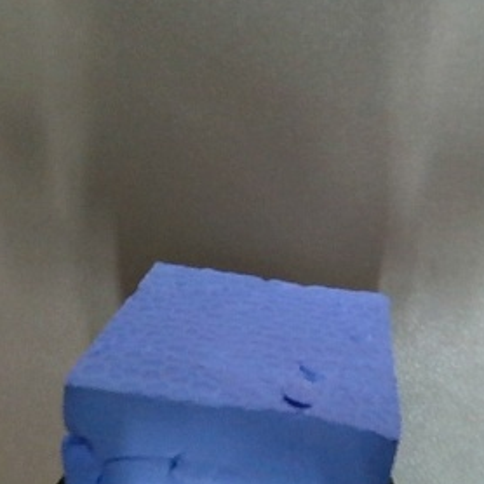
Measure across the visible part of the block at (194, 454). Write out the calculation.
Physical span ≈ 5.8 cm
Edge pixels: (65, 454), (394, 454)
Apparent span = 394 − 65 = 329 px
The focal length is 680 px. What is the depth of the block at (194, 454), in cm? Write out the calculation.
Distance = focal length × physical span / apparent span = 680 × 5.8 / 329 = 12.0 cm
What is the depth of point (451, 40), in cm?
15.6
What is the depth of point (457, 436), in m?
0.186
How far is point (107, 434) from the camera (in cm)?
11.7
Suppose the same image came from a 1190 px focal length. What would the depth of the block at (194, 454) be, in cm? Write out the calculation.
Distance = focal length × physical span / apparent span = 1190 × 5.8 / 329 = 21.0 cm
